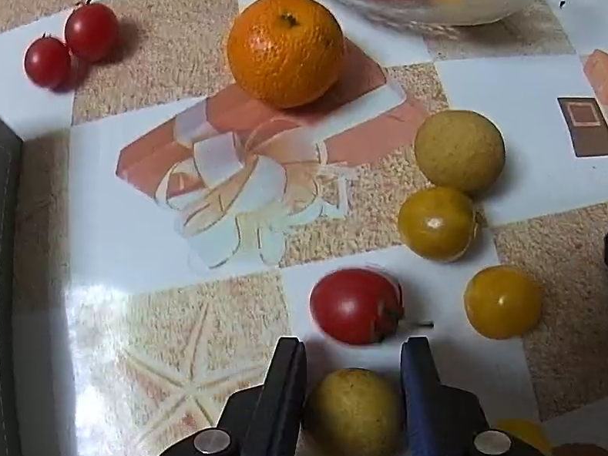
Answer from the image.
The camera sees the mandarin at pixel column 282, row 45 at a depth of 12.8cm.
A gripper closing on the brown-green round fruit at pixel column 458, row 146 needs an opening of about 2.7cm.
From the viewpoint of this photo, the red cherry tomato at pixel column 89, row 31 is 14.0cm away.
